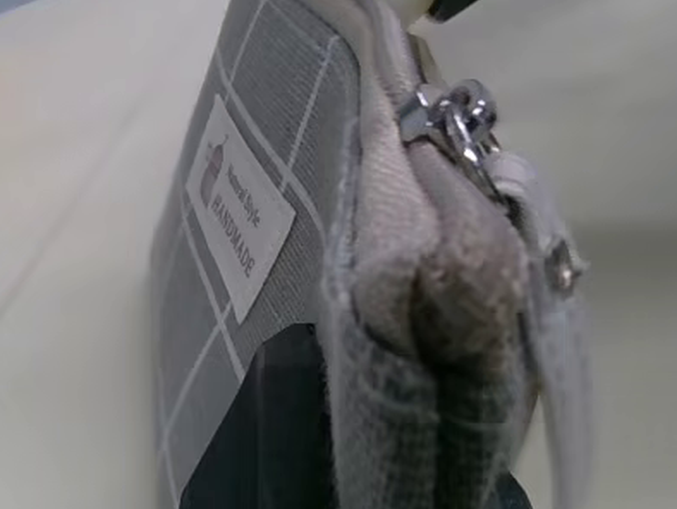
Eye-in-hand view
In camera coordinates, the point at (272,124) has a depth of 13 cm.
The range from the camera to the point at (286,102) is 13 cm.
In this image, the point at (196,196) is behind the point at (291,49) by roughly 3 cm.
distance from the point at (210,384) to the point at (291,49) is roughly 7 cm
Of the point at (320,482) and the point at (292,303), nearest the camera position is the point at (320,482).
